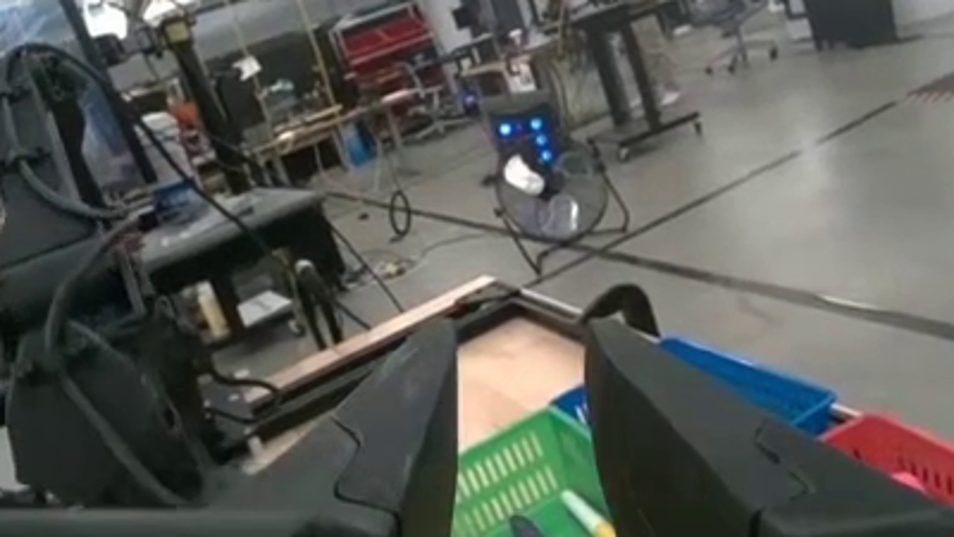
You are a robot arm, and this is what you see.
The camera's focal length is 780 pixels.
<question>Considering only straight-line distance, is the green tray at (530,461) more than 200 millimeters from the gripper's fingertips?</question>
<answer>yes</answer>
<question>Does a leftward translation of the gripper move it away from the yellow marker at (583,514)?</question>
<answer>yes</answer>
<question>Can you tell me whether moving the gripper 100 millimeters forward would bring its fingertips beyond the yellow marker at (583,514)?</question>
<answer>no</answer>
